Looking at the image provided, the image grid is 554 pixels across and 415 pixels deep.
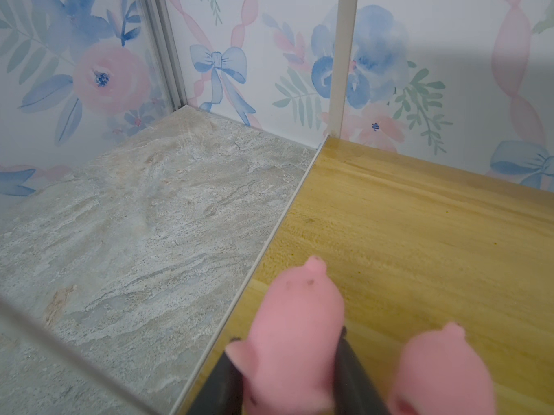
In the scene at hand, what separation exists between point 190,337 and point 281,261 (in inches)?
7.46

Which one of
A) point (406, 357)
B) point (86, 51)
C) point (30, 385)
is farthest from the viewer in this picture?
point (86, 51)

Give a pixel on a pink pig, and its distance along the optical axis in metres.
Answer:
(294, 324), 0.084 metres

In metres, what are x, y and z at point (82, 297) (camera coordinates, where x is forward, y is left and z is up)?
(0.315, 0.213, -0.092)

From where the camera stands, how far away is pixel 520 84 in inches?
12.55

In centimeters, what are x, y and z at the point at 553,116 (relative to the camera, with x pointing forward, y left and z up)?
(32.0, -34.0, 10.5)

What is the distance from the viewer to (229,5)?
18.06 inches

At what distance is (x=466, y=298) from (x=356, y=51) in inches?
14.65

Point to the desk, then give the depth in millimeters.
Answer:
[129, 228], 380 millimeters

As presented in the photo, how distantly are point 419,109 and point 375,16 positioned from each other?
5.41 inches

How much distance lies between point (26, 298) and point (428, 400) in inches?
15.60

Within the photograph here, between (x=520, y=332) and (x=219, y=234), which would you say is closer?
(x=520, y=332)

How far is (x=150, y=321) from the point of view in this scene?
0.972ft

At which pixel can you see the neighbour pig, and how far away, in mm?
[442,379], 86 mm

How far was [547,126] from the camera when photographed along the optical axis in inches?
12.92

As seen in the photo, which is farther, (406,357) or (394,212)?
(394,212)

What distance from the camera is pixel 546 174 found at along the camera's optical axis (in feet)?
1.172

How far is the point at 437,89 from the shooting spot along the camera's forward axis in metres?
0.369

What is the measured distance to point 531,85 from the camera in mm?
314

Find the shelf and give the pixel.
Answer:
[467,249]

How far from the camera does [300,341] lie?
81mm
